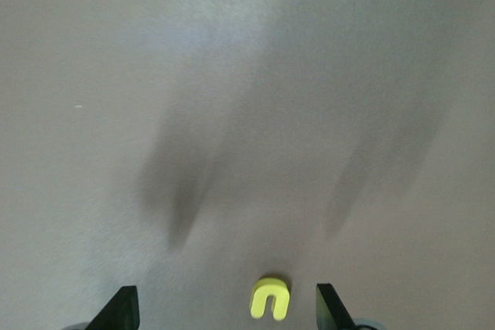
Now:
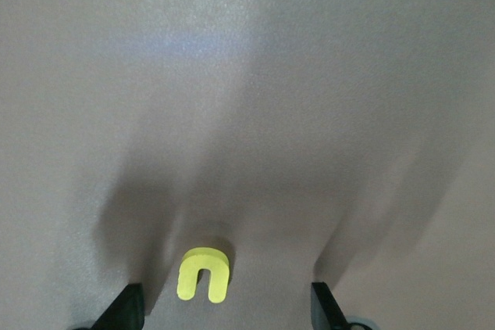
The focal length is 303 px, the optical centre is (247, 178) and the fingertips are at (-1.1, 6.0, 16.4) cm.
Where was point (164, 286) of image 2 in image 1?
[239, 307]
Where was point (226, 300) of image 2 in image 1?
[286, 318]
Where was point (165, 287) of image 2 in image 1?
[240, 308]
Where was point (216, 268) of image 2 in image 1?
[280, 294]
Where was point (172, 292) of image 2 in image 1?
[244, 312]
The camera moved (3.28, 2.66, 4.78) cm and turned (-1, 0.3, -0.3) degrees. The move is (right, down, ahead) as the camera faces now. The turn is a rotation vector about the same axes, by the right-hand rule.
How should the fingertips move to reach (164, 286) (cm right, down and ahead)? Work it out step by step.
Match in image 1: (239, 307)
Lens distortion: small
With the camera's turn undone = (239, 307) rotated by (1, -0.3, 0.3) degrees = (237, 301)
Disparity in x = 237 - 164 = 73 px
Pixels from centre = 237 - 247 = -10 px
Depth = (focal length · move right - pixels from centre · move ahead) / disparity = (303 · 3.28 - (-10) · 4.78) / 73 = (993.84 - (-47.8)) / 73 = 1041.64 / 73 = 14.3 cm
Right of the camera = (x - centre x) · depth / focal length = (164 - 247) · 14.3 / 303 = -3.9 cm
Down from the camera = (y - centre y) · depth / focal length = (286 - 178) · 14.3 / 303 = 5.1 cm
Offset = (right, down, depth) - fingertips = (-3.9, 5.1, 14.3) - (-1.1, 6.0, 16.4) = (-2.8, -0.9, -2.1) cm
Would closing now pinch that exact spot? maybe
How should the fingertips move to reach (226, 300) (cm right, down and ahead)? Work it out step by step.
Match in image 1: (286, 318)
Lens distortion: small
With the camera's turn undone = (286, 318) rotated by (1, -0.3, 0.3) degrees = (283, 312)
Disparity in x = 283 - 226 = 57 px
Pixels from centre = 283 - 247 = 36 px
Depth = (focal length · move right - pixels from centre · move ahead) / disparity = (303 · 3.28 - 36 · 4.78) / 57 = (993.84 - 172.08) / 57 = 821.76 / 57 = 14.4 cm
Right of the camera = (x - centre x) · depth / focal length = (226 - 247) · 14.4 / 303 = -1.0 cm
Down from the camera = (y - centre y) · depth / focal length = (300 - 178) · 14.4 / 303 = 5.8 cm
Offset = (right, down, depth) - fingertips = (-1.0, 5.8, 14.4) - (-1.1, 6.0, 16.4) = (0.1, -0.2, -2.0) cm
Would closing now pinch that exact spot? yes
